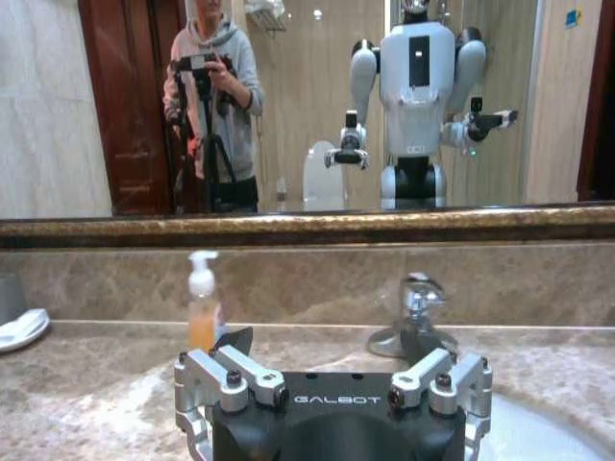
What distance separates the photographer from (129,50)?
159.4 centimetres

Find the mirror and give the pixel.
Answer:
[288,107]

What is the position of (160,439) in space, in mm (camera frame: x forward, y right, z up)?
(363, -178, -184)

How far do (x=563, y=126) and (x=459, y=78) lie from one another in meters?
0.798

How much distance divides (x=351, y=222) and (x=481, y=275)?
0.217 meters

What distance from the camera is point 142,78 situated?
1611 millimetres

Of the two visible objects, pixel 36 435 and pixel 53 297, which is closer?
pixel 36 435

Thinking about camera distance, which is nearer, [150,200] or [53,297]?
[53,297]

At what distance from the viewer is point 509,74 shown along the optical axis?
187.8cm

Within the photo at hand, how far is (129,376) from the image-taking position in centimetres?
46.1

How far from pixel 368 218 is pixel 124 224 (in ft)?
1.407

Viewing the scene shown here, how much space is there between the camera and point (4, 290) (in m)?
0.575

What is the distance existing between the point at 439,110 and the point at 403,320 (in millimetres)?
806

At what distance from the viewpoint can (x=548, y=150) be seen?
1560mm

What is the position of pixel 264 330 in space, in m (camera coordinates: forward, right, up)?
(0.536, -0.081, -0.128)

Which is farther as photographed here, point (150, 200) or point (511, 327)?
point (150, 200)

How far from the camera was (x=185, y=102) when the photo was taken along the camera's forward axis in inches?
54.52

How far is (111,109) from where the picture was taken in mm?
1503
